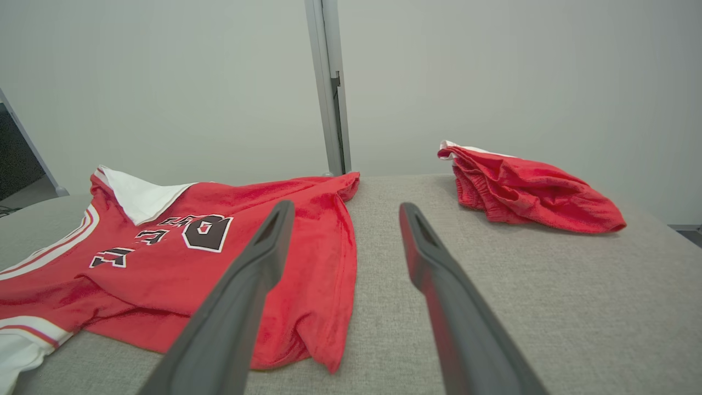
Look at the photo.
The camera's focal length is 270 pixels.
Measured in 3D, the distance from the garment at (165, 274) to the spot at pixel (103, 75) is 0.75 m.
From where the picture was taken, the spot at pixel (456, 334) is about 0.06 m away.
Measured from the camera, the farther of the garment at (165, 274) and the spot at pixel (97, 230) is the spot at pixel (97, 230).
